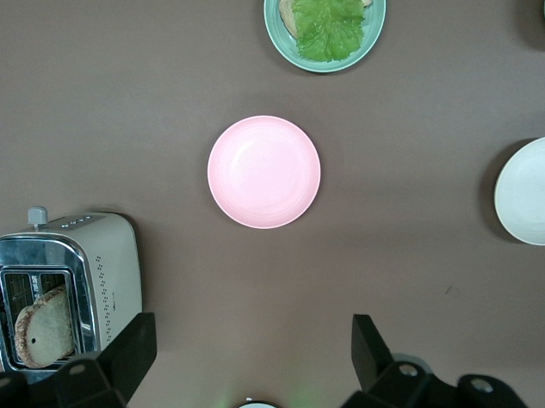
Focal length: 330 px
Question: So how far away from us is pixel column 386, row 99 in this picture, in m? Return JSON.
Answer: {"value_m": 0.587}

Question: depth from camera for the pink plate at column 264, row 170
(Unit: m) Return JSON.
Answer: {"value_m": 0.610}

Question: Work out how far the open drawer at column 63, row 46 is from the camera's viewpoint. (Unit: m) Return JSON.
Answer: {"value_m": null}

